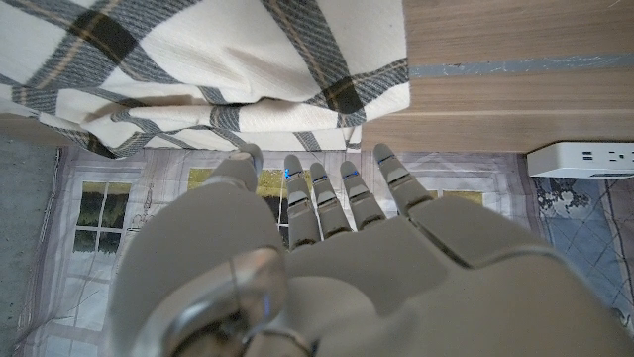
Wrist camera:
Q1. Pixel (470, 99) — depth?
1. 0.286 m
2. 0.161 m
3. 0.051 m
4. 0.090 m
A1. 1. 0.286 m

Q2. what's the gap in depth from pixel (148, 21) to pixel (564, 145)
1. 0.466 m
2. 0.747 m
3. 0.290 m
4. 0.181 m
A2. 4. 0.181 m

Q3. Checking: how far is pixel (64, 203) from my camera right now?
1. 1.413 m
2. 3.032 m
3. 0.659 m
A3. 3. 0.659 m

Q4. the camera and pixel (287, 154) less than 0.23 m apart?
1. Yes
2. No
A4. 2. No

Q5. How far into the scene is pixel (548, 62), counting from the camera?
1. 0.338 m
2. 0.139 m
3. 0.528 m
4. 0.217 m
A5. 4. 0.217 m

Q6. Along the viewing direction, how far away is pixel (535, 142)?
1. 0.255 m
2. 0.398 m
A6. 2. 0.398 m

